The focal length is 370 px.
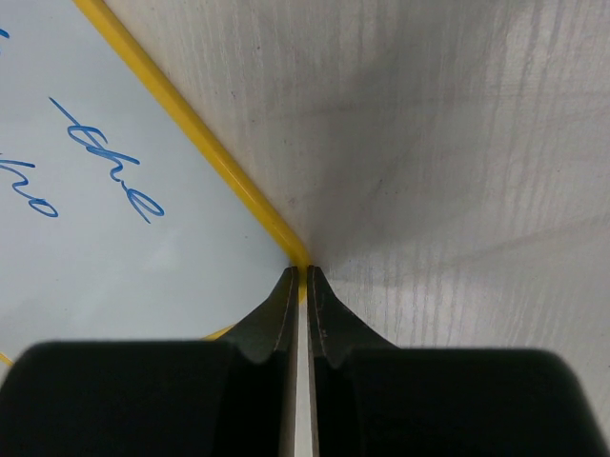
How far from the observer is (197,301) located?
18.3cm

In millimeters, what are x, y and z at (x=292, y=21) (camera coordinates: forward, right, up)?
(107, -4, 62)

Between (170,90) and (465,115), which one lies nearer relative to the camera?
(465,115)

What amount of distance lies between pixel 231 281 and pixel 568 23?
0.146 m

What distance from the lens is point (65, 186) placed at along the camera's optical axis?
0.546ft

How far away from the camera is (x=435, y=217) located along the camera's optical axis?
0.126 m

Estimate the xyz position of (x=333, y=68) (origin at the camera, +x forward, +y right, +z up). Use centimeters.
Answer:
(11.1, 0.8, 5.0)

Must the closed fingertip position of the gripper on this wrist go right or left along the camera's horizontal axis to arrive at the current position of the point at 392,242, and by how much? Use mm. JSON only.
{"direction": "right", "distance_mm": 33}

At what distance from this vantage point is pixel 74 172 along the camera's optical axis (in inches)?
6.32

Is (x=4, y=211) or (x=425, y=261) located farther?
(x=4, y=211)

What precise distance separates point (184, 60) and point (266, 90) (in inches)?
1.17

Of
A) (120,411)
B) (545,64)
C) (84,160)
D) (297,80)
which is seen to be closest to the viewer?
(120,411)

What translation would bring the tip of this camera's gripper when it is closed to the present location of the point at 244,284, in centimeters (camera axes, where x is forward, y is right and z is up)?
(1.8, -2.6, -0.5)

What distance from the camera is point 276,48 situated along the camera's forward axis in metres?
0.112

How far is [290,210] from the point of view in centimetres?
14.1

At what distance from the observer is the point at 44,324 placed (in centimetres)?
23.6

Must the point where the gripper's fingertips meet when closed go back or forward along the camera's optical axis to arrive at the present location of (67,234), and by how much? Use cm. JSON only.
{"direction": "forward", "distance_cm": 3.4}

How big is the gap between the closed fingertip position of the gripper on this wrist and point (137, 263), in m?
0.087

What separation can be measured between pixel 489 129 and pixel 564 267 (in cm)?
5.4

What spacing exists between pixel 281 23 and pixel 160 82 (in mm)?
48

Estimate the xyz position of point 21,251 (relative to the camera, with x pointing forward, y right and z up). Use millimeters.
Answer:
(201, -156, -10)

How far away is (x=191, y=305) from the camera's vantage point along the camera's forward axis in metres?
0.186

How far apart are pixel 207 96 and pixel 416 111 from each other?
0.228 ft

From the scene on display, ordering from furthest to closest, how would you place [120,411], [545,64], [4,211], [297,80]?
1. [4,211]
2. [297,80]
3. [545,64]
4. [120,411]

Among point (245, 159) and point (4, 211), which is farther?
point (4, 211)

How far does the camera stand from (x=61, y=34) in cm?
12.9

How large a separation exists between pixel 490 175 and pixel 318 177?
0.055 metres
